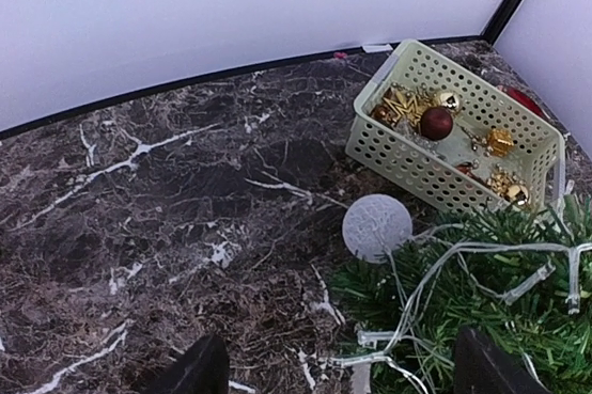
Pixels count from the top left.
Prompt: Moving the marble toward the white ball: is that a move to the left or to the right in this view?
Response: Right

Prompt: Depth check: is the marble closer to or farther from the camera than the white ball is? Answer closer or farther.
Response: Farther

